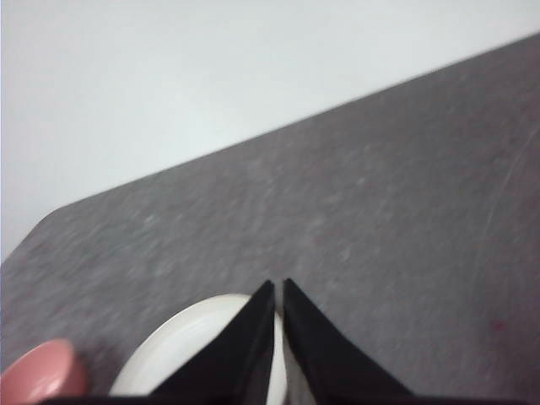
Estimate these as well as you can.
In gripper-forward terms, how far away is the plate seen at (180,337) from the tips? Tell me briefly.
The plate: 24.0cm.

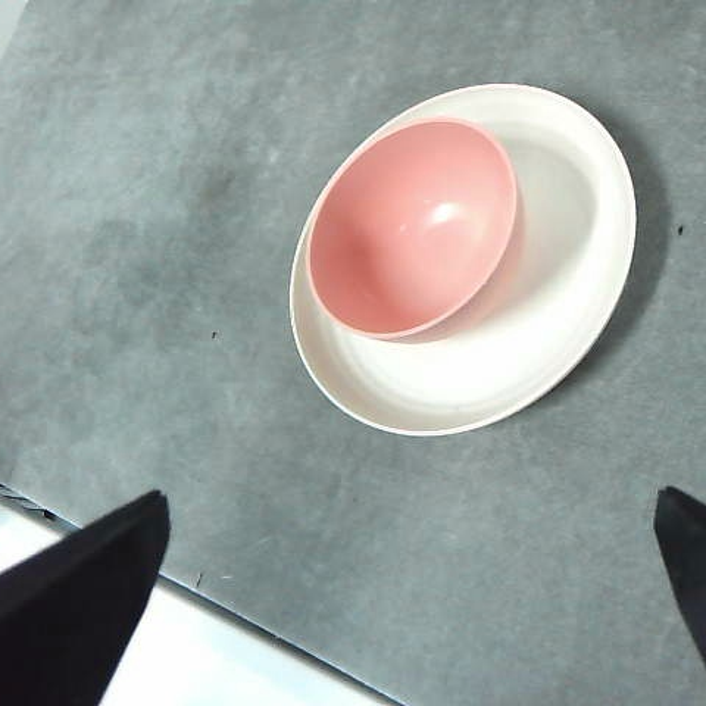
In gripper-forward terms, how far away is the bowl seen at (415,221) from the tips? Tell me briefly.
The bowl: 28.8cm.

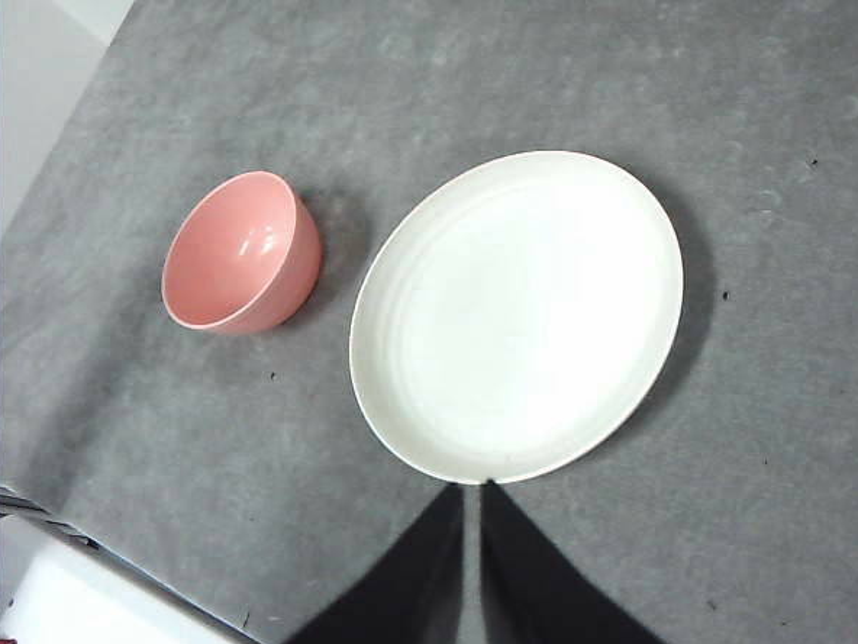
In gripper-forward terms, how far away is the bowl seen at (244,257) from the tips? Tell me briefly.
The bowl: 38.8cm.

